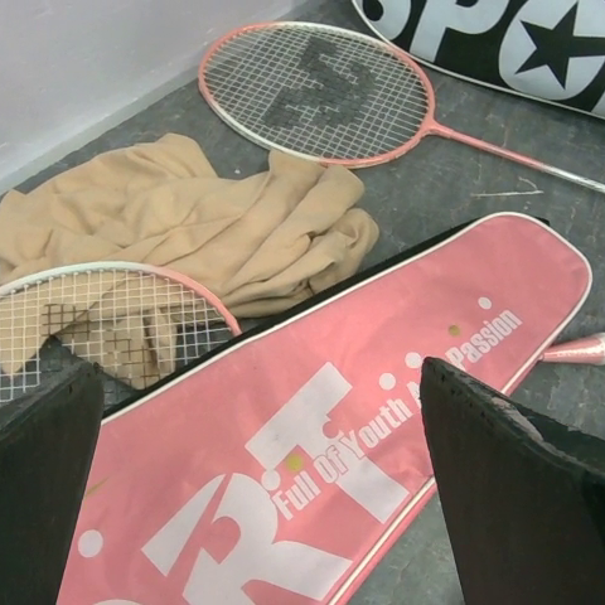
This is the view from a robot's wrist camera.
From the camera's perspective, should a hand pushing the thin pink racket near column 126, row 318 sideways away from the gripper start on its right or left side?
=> right
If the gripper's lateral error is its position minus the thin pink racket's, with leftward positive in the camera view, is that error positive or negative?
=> negative
